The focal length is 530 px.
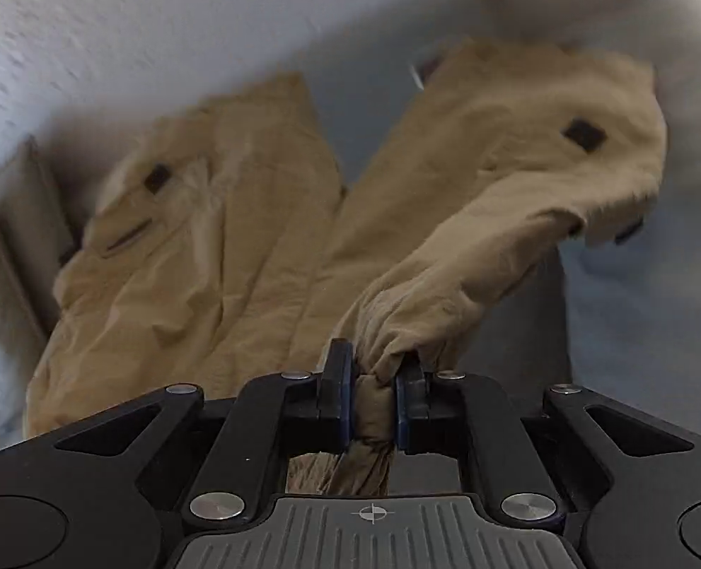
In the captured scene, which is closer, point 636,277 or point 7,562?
point 7,562

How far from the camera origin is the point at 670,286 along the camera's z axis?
1.249ft

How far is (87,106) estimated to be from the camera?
86.9 centimetres

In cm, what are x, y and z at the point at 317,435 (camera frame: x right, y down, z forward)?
(-0.6, 2.8, 9.6)

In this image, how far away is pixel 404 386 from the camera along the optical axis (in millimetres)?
108

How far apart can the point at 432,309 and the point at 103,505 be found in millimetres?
83

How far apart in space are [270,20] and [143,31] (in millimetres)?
226

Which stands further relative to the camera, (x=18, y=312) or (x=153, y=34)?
(x=18, y=312)

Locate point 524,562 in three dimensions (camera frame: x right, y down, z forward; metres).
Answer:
(0.019, 0.032, 0.052)

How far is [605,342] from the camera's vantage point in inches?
15.53

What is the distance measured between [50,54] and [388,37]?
0.633 metres

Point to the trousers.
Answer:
[226,240]

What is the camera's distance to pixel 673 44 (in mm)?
490

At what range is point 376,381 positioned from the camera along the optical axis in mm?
119

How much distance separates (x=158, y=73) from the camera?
2.673 feet

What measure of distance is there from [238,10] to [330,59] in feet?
0.605

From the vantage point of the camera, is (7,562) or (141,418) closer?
(7,562)

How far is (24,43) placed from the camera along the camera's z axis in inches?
30.58
